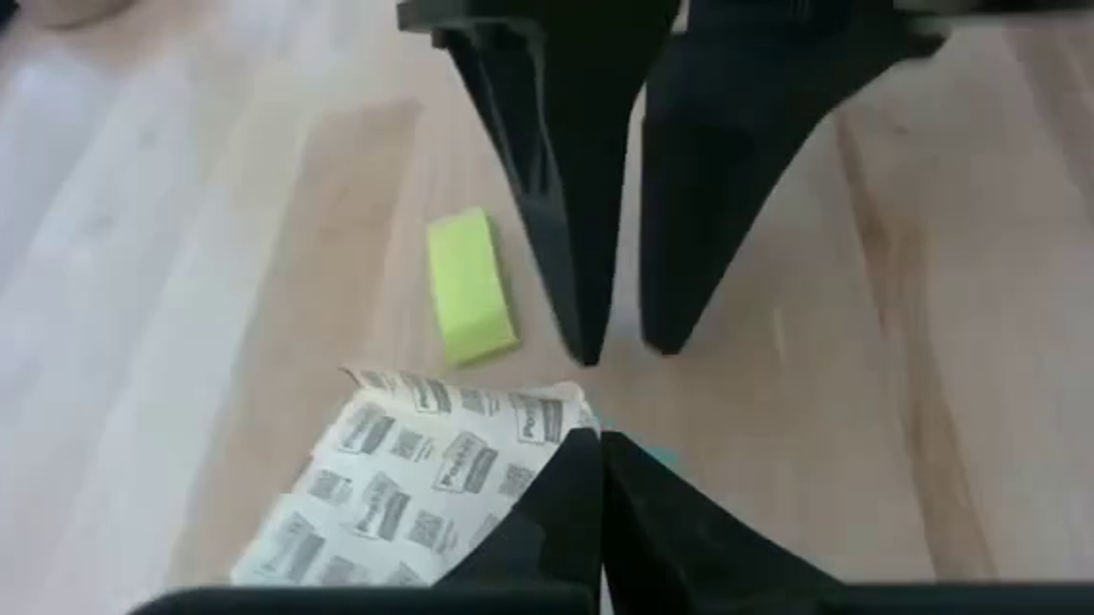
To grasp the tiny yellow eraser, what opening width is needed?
2.2 centimetres.
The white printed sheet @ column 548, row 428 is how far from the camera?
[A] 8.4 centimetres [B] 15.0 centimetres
B
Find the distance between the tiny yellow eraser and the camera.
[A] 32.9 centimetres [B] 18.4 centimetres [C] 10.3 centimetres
B
